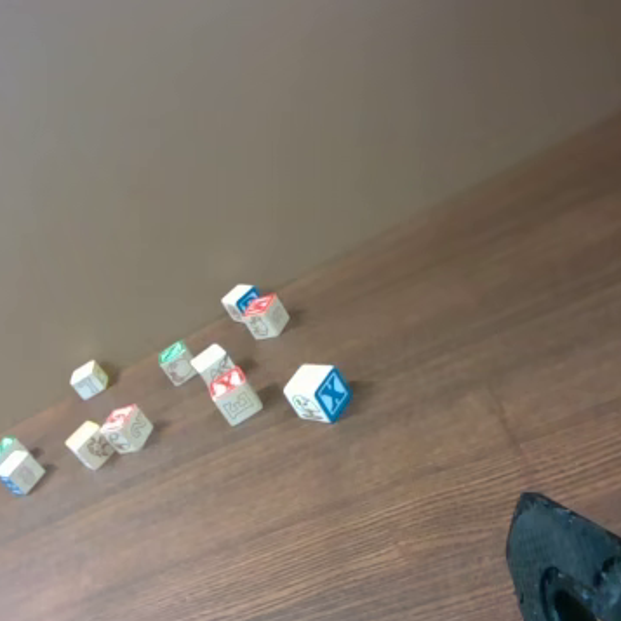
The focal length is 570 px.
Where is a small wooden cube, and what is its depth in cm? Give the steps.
Pixel: (127, 427)
Edge pixels: (111, 413), (143, 445)
Apparent span = √((143 − 111)² + (445 − 413)²) = 45 px
True span ≈ 4.2 cm
Distance = focal length × true span / apparent span = 570 × 4.2 / 45 = 53.2 cm
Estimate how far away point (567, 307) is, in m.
0.373
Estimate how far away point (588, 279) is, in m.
0.385
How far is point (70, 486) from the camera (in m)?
0.531
